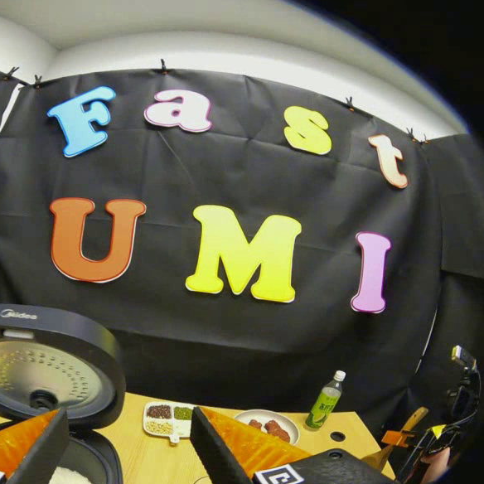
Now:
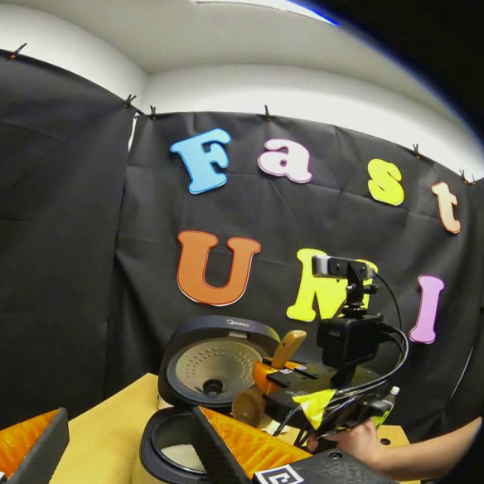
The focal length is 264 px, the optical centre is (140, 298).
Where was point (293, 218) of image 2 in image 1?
[188, 172]
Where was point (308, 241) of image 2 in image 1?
[208, 197]
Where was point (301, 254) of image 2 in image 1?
[199, 212]
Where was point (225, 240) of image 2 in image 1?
[104, 204]
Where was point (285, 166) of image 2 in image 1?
[178, 116]
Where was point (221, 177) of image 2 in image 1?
[101, 135]
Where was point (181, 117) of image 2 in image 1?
[65, 81]
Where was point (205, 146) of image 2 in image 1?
[85, 105]
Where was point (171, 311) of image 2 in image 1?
[50, 293]
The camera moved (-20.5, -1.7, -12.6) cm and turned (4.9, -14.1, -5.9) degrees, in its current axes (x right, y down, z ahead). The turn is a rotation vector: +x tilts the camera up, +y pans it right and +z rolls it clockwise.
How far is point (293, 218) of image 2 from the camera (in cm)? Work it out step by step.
Match in image 1: (188, 172)
Lens distortion: too large to triangulate
Estimated depth ≈ 81.5 cm
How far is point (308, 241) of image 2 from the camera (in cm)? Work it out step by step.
Match in image 1: (208, 197)
Lens distortion: too large to triangulate
Estimated depth ≈ 79.7 cm
